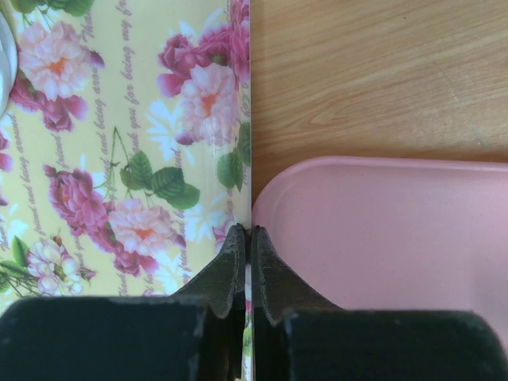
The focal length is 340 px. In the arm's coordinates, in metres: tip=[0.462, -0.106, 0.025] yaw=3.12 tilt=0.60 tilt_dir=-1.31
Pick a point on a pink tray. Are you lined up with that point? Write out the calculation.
Pink tray: at (423, 234)
Where the gripper would land if it went straight down: (253, 226)
Error right in the image ~ 0.074 m
Error up in the image ~ 0.002 m
Image right, in the arm's axes = (cos(yaw), sin(yaw)) = (cos(3.12), sin(3.12)) = (-1.000, 0.022)
Image up, in the arm's axes = (-sin(yaw), cos(yaw)) = (-0.022, -1.000)
Move = error right * image right + error up * image up = 0.074 * (-1.000, 0.022) + 0.002 * (-0.022, -1.000) = (-0.074, 0.000) m
Goal = tip + move = (0.462, -0.106) + (-0.074, 0.000) = (0.388, -0.106) m
Length of the move = sqrt((-0.074)**2 + 0.000**2) = 0.074 m
Lined up (within 0.02 m)? 0.074 >= 0.02, so no
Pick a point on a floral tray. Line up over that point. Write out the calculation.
Floral tray: at (79, 202)
Where the gripper would land if it went straight down: (253, 226)
Error right in the image ~ -0.086 m
Error up in the image ~ 0.006 m
Image right, in the arm's axes = (cos(yaw), sin(yaw)) = (cos(3.12), sin(3.12)) = (-1.000, 0.022)
Image up, in the arm's axes = (-sin(yaw), cos(yaw)) = (-0.022, -1.000)
Move = error right * image right + error up * image up = -0.086 * (-1.000, 0.022) + 0.006 * (-0.022, -1.000) = (0.086, -0.008) m
Goal = tip + move = (0.462, -0.106) + (0.086, -0.008) = (0.548, -0.114) m
Length of the move = sqrt(0.086**2 + (-0.008)**2) = 0.086 m
Lined up to begin with (within 0.02 m)? 0.086 >= 0.02, so no
